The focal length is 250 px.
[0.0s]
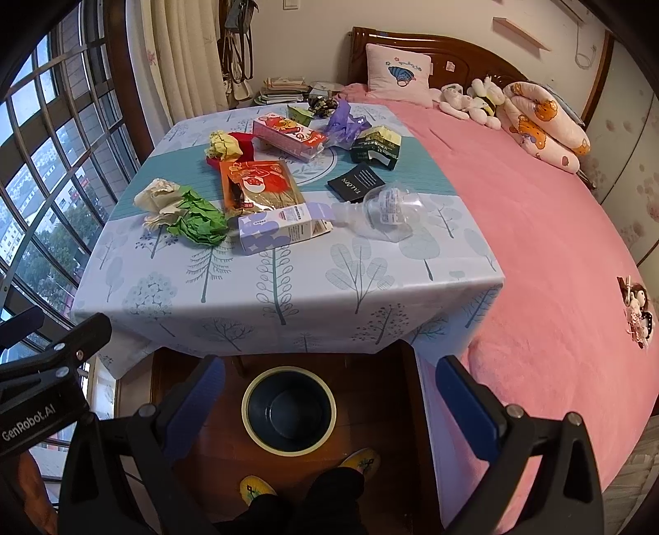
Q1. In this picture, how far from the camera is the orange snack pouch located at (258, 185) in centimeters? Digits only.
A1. 31.6

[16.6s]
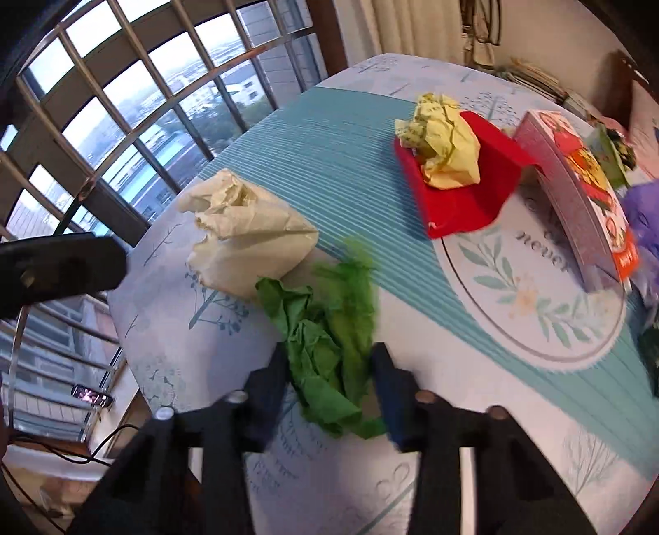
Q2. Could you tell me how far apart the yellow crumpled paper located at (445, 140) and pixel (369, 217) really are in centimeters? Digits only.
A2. 7.6

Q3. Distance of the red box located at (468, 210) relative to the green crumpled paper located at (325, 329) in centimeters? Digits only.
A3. 12.5

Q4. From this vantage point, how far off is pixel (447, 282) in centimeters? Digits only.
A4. 14.0

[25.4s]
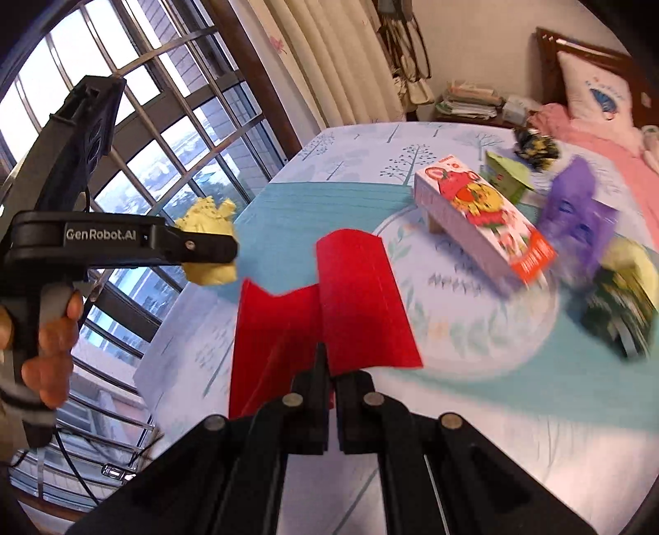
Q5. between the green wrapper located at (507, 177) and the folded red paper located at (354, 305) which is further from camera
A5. green wrapper

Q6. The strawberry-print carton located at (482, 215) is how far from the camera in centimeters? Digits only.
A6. 16.6

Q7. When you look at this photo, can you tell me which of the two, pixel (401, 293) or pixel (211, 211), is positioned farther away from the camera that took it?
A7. pixel (401, 293)

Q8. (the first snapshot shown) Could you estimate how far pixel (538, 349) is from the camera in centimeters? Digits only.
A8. 38.1

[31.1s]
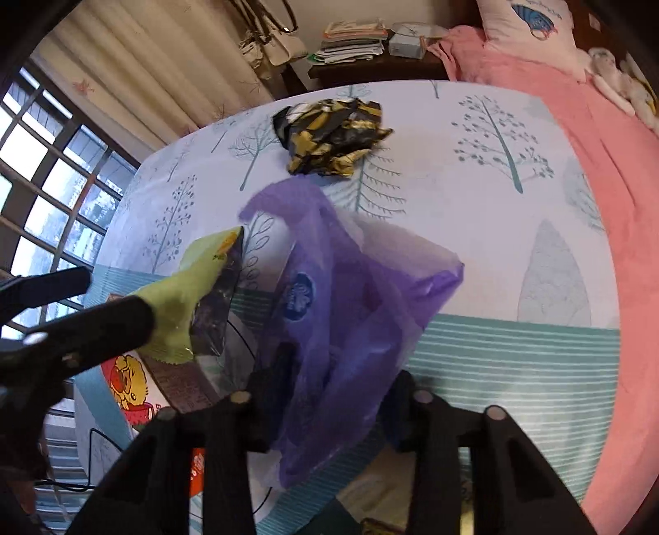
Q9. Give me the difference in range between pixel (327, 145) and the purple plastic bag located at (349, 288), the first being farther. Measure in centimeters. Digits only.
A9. 5.3

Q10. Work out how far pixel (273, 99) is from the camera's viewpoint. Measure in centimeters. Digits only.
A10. 64.3

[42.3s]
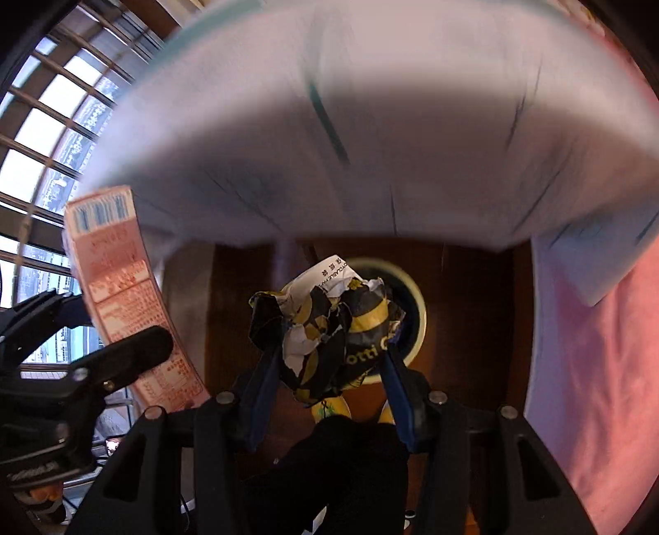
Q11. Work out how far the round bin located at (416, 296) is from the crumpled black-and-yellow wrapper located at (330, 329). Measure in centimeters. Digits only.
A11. 37.5

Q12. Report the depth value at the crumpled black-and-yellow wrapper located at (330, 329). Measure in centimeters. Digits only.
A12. 10.9

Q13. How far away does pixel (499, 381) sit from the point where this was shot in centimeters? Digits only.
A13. 57.2

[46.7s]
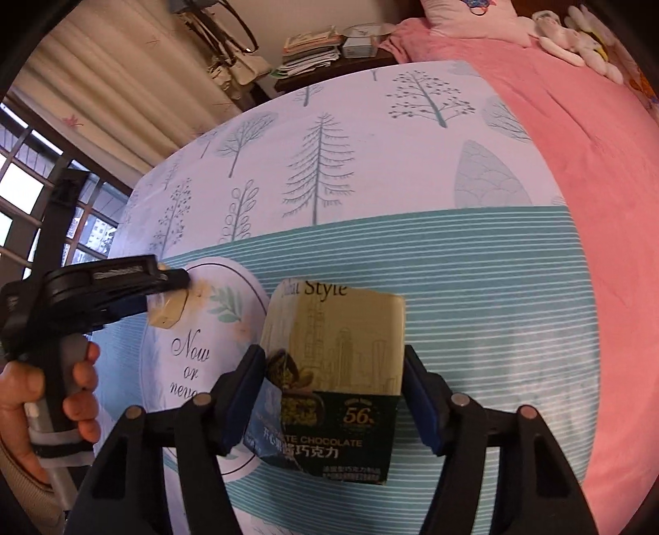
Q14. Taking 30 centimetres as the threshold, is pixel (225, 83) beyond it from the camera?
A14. Yes

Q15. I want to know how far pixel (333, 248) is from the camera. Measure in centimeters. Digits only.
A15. 16.9

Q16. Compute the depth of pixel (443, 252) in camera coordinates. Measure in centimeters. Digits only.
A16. 14.1

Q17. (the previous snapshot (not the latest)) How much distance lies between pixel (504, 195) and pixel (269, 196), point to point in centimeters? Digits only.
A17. 15.9

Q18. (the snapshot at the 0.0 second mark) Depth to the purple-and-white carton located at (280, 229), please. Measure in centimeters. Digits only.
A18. 27.8

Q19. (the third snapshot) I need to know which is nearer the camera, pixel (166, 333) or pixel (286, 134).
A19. pixel (166, 333)

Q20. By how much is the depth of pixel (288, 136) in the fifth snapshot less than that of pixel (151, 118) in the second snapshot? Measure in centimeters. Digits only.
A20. 24.2

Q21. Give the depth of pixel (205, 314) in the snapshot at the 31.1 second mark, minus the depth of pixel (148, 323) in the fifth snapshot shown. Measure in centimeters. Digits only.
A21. 2.3

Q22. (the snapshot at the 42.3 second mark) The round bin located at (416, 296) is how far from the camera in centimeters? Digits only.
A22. 44.9

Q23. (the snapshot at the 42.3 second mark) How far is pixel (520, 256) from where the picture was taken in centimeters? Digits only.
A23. 46.3

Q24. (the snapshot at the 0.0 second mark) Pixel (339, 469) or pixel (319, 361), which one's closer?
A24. pixel (339, 469)

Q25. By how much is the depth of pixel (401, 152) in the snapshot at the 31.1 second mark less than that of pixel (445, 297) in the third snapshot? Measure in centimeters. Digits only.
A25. 3.2

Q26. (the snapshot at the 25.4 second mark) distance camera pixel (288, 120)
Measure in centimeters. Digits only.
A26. 65.4

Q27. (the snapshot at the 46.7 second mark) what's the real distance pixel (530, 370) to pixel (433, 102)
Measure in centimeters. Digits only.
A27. 24.0

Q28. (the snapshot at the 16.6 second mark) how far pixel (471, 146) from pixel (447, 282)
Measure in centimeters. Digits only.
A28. 8.8

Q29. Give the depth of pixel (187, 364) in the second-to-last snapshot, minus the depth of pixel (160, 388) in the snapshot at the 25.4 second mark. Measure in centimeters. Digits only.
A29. -14.1

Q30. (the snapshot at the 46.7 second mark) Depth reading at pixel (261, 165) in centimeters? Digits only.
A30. 23.1

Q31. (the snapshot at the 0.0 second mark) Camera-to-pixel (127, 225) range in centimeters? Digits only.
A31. 32.2

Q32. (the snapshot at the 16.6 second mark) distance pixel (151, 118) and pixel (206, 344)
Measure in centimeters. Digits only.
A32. 51.9

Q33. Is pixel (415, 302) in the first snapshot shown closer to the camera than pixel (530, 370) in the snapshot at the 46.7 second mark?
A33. No

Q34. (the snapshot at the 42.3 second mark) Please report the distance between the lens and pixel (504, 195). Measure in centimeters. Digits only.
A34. 12.7

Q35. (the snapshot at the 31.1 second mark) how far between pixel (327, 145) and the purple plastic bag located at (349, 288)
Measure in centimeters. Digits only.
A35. 10.0

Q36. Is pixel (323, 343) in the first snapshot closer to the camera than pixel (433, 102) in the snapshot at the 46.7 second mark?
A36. No

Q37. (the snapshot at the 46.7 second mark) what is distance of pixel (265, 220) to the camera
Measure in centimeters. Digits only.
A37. 20.2

